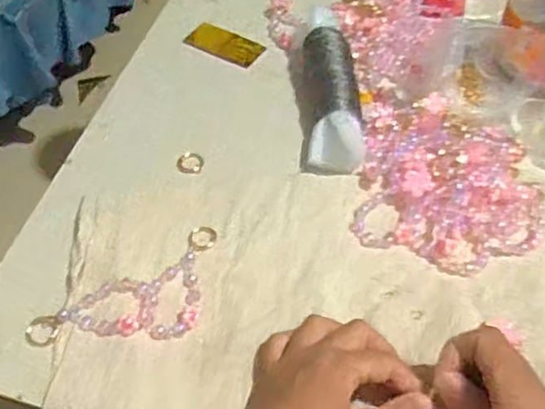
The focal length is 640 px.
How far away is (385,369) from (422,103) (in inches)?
10.73

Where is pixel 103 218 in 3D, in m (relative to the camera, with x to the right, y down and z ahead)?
(-0.139, 0.011, 0.520)

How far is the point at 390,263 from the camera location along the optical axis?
501 millimetres

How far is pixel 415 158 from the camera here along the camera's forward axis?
0.538 metres

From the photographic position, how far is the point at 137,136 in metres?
0.581

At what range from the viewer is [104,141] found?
57.3 cm

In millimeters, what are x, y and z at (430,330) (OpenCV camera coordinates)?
(112, 89, 464)

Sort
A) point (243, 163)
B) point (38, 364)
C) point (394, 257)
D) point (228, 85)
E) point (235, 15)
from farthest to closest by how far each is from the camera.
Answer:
point (235, 15), point (228, 85), point (243, 163), point (394, 257), point (38, 364)

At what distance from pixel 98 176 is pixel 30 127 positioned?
886 mm

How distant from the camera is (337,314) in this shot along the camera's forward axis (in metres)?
0.473

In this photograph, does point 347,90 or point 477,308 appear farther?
point 347,90

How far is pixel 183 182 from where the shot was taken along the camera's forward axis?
0.551 meters

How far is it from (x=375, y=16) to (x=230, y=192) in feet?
0.875

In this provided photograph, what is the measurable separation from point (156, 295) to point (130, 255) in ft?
0.148

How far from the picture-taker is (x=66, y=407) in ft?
1.405

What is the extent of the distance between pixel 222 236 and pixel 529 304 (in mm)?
234

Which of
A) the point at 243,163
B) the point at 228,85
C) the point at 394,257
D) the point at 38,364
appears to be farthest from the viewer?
the point at 228,85

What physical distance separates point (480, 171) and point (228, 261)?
0.213 m

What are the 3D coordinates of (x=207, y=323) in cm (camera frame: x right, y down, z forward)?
(-4.7, 8.7, 46.6)

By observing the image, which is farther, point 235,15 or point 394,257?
point 235,15

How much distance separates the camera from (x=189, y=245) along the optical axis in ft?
1.673

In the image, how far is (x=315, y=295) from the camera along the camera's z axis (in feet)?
1.583
